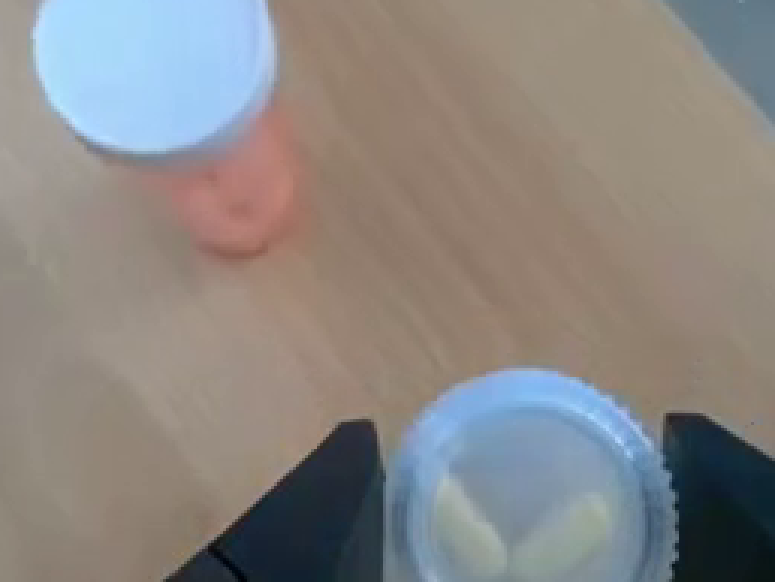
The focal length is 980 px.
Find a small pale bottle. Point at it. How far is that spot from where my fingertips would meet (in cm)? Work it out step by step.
Where the fingertips would meet: pixel (524, 459), depth ≈ 10.9 cm
Small pale bottle: pixel (155, 46), depth ≈ 10.6 cm
Ahead = object depth − fingertip depth = 10.6 − 10.9 = -0.3 cm
Right of the fingertips ≈ -4.0 cm
Down from the fingertips ≈ -4.5 cm
Distance = √(ahead² + right² + down²) = √((-0.3)² + (-4.0)² + (-4.5)²) = 6.0 cm
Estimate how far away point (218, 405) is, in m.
0.16
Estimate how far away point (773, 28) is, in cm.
126.5
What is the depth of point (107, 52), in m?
0.11
